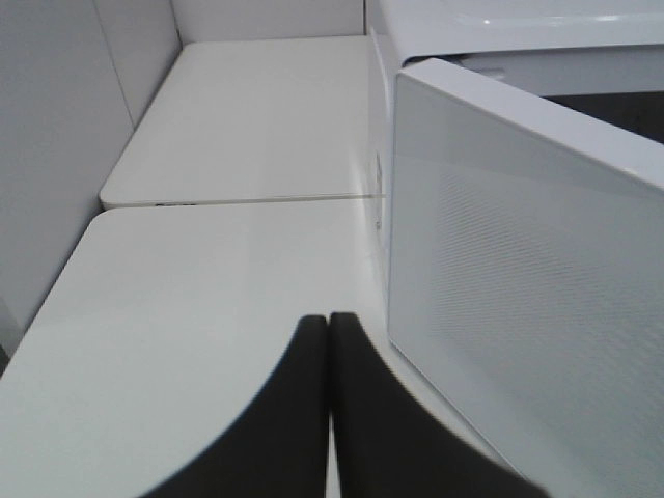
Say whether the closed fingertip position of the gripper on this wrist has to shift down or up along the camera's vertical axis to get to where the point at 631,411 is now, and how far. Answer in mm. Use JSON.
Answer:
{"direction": "down", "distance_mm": 56}

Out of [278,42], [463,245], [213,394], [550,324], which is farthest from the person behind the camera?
[278,42]

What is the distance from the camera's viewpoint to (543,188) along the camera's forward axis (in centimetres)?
23.7

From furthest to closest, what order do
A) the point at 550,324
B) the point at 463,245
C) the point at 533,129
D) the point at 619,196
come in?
the point at 463,245 → the point at 550,324 → the point at 533,129 → the point at 619,196

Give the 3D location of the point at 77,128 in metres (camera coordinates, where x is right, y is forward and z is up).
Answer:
(-0.306, 0.626, 0.119)

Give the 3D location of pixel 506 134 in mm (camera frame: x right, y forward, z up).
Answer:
(83, 242, 43)

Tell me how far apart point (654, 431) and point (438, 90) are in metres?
0.192

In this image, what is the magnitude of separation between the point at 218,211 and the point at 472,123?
0.429 meters

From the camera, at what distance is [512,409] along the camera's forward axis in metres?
0.328

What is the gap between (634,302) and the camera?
0.221 meters

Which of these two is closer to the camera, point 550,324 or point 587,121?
point 587,121

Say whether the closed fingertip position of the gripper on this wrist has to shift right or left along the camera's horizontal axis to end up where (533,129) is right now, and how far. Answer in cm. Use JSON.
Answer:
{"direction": "right", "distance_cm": 9.0}

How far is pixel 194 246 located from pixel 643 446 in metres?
0.457

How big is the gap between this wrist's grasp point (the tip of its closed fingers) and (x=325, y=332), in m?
0.017

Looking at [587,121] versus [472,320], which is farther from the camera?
[472,320]

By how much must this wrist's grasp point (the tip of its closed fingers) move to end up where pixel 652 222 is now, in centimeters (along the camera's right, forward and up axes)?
(12.5, 7.9, 3.3)

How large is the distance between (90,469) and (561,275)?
0.348 m

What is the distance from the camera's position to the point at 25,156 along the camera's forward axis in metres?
0.518

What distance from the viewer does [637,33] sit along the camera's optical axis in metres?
0.296

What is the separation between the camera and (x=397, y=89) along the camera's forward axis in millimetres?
296

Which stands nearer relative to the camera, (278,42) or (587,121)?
(587,121)

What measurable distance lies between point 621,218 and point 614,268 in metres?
0.025

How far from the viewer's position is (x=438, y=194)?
1.002 feet

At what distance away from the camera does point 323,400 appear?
9.0 cm

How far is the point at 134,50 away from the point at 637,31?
0.741 meters

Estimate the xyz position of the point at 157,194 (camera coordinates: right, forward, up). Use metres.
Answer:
(-0.225, 0.667, 0.042)

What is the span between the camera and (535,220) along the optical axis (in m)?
0.249
